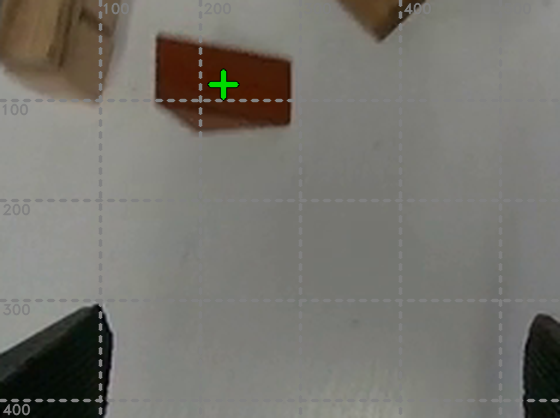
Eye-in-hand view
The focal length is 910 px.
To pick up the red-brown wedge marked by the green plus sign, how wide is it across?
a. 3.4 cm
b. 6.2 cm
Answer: a
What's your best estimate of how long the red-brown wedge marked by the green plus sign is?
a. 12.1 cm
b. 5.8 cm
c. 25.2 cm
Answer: b
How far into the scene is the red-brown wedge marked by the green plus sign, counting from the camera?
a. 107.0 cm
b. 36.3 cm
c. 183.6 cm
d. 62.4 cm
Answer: b
